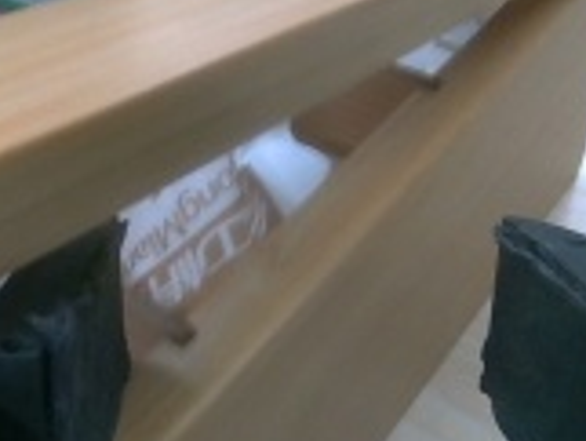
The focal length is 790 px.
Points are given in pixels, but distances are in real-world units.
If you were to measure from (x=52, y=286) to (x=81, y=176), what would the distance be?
12 mm

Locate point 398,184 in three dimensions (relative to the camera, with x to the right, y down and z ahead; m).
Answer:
(0.017, -0.006, 0.129)

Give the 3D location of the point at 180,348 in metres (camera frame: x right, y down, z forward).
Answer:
(-0.016, 0.017, 0.107)

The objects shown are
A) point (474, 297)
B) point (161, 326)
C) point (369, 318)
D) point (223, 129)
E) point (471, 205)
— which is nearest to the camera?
point (223, 129)

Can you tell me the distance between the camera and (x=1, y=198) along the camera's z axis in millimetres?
64

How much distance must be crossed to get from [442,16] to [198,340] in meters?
0.057

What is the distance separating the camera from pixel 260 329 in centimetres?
10.9

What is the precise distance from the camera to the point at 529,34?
156mm

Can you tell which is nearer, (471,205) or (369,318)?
(369,318)

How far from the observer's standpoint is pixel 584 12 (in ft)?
0.577

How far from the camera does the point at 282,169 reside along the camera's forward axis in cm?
14.5

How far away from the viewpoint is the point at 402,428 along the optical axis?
0.181m

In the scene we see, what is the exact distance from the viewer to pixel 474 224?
0.168m

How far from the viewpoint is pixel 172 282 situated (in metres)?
0.150

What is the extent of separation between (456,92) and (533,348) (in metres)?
0.067

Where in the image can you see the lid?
(16,78)

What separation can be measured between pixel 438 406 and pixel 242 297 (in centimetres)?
8.8

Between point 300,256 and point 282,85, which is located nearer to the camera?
point 282,85
